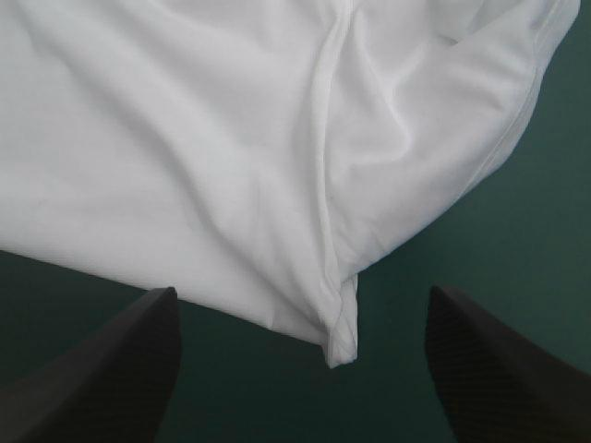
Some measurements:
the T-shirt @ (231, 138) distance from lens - 27cm
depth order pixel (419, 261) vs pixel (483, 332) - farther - pixel (419, 261)
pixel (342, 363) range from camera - 26cm
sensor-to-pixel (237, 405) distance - 27cm
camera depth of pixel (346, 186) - 26cm
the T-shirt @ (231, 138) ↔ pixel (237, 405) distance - 16cm
